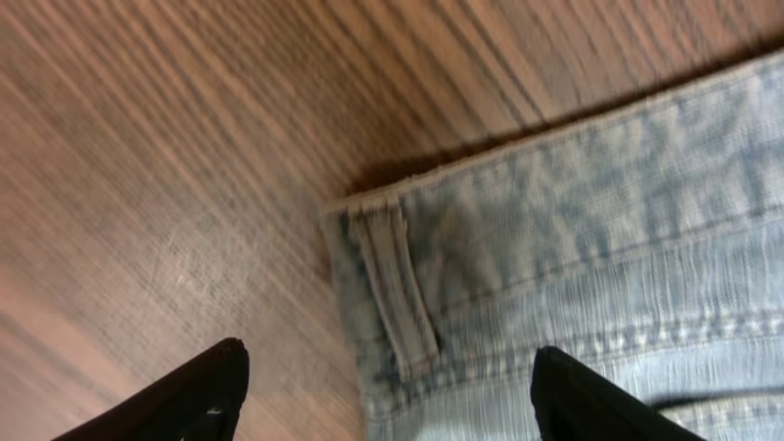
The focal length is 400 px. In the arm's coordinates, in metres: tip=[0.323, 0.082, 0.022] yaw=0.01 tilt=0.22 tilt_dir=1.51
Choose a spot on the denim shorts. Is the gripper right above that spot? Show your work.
Denim shorts: pixel (586, 243)
Spot straight below the gripper: (389, 304)
Gap right in the picture ~ 0.060 m
Gap up in the picture ~ 0.020 m
Picture right, in the arm's axes = (cos(yaw), sin(yaw)) = (cos(0.01), sin(0.01)) = (1.000, 0.010)
Picture up, in the arm's axes = (-sin(yaw), cos(yaw)) = (-0.010, 1.000)
Move = gap right * picture right + gap up * picture up = 0.060 * (1.000, 0.010) + 0.020 * (-0.010, 1.000) = (0.060, 0.021) m
New position = tip + move = (0.323, 0.082) + (0.060, 0.021) = (0.383, 0.103) m
Distance to move = sqrt(0.060**2 + 0.021**2) = 0.064 m
Lined up (within 0.02 m)? 0.064 >= 0.02, so no
